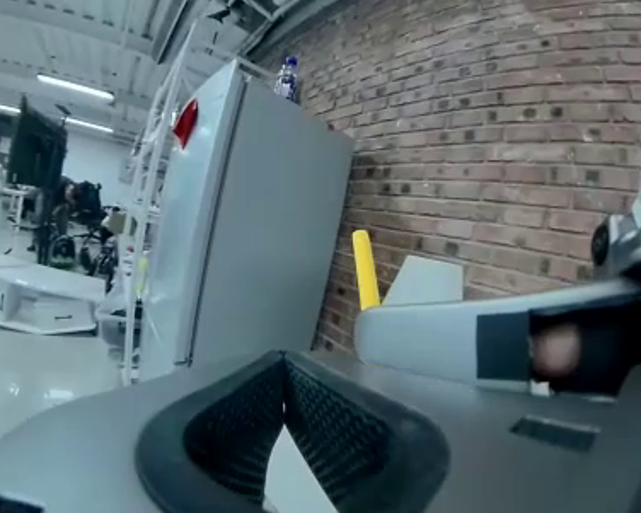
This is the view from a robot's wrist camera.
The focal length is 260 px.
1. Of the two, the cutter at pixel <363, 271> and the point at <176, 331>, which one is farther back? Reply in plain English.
It would be the point at <176, 331>.
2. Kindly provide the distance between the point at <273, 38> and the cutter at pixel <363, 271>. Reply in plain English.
roughly 225.8cm
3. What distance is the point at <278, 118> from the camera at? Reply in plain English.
About 67.4cm from the camera.
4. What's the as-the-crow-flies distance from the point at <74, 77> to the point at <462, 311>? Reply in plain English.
Somewhere around 492.2cm.
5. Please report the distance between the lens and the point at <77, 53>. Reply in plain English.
178.5cm, roughly.
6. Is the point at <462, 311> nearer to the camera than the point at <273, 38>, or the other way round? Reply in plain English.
Going with the point at <462, 311>.
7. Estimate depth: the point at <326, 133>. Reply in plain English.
Its depth is about 81.8cm.
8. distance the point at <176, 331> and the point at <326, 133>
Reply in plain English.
That's roughly 77.1cm.
